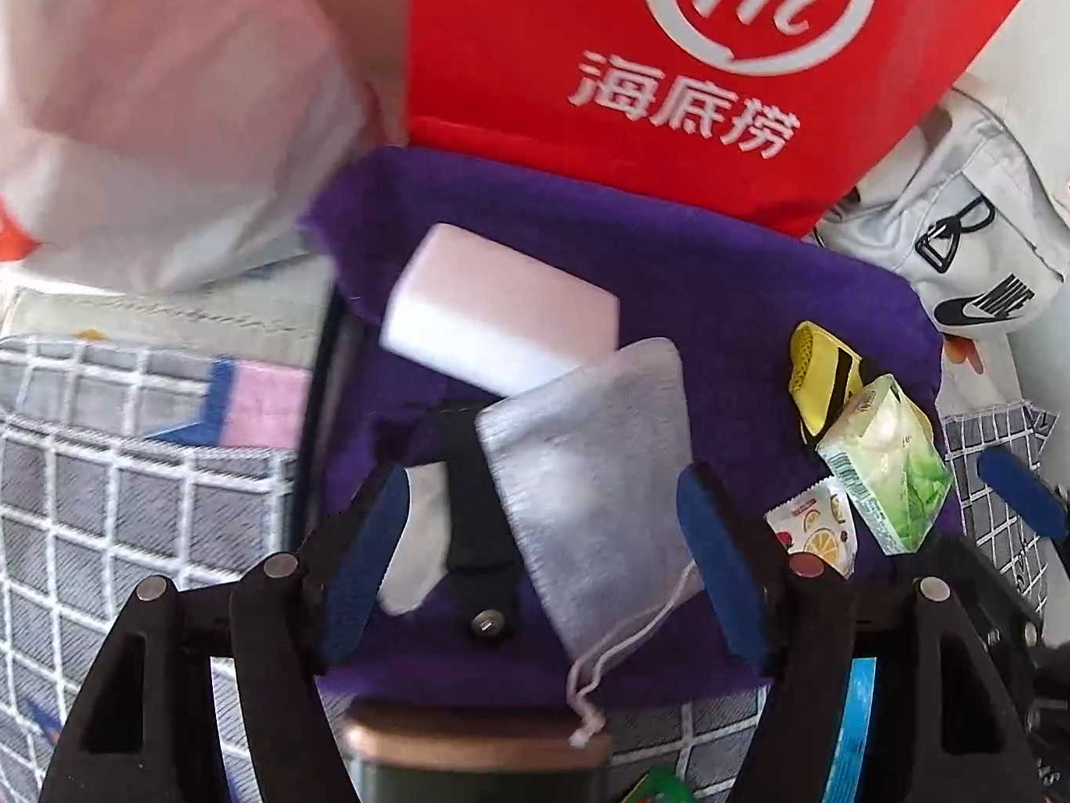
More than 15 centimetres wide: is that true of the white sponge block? No.
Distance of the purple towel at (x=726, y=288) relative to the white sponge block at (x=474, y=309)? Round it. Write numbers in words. Fifteen centimetres.
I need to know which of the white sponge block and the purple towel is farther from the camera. The purple towel.
